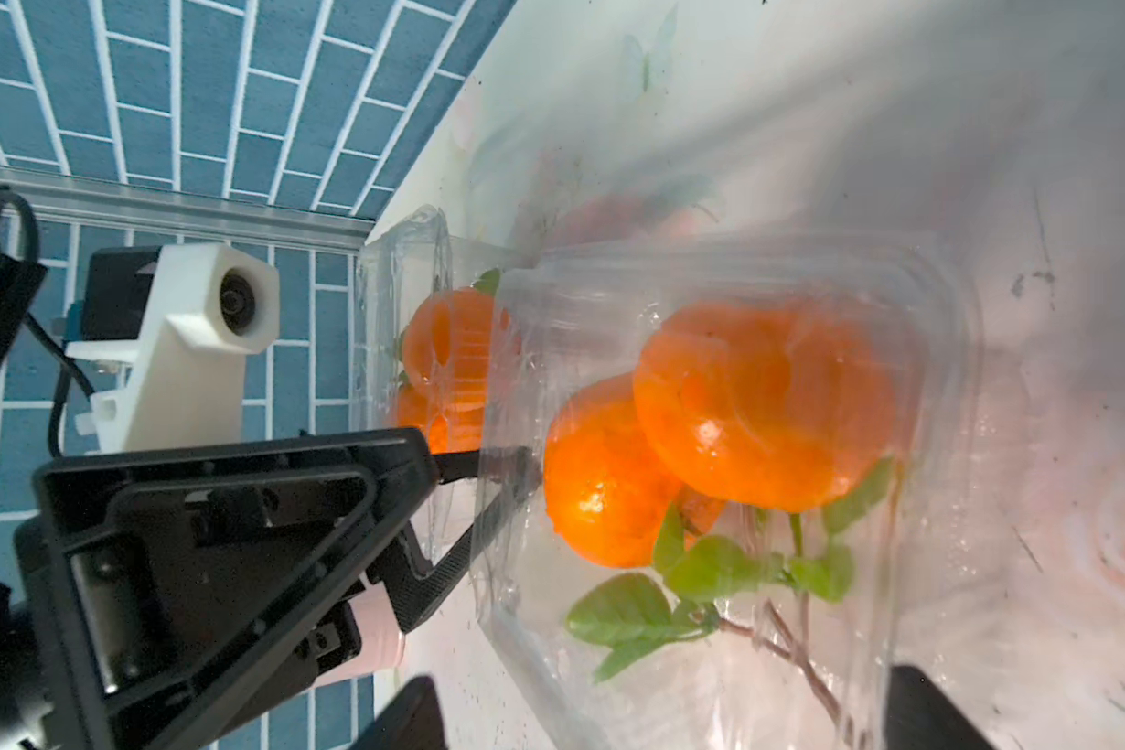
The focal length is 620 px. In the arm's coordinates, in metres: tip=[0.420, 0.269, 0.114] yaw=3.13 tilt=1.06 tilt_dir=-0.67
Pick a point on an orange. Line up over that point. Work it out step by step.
Orange: pixel (611, 487)
Where the gripper would land: (982, 592)
Offset right in the picture ~ -0.067 m
Offset up in the picture ~ 0.021 m
Picture right, in the arm's axes = (cos(yaw), sin(yaw)) = (cos(3.13), sin(3.13)) = (-1.000, 0.012)
Picture up, in the arm's axes = (-sin(yaw), cos(yaw)) = (-0.012, -1.000)
Move = offset right * picture right + offset up * picture up = -0.067 * (-1.000, 0.012) + 0.021 * (-0.012, -1.000) = (0.067, -0.022) m
Target = tip + move = (0.420, 0.269) + (0.067, -0.022) = (0.487, 0.247) m
Distance to move = sqrt(0.067**2 + (-0.022)**2) = 0.071 m
Lined up before moving (within 0.02 m)? 0.071 >= 0.02, so no
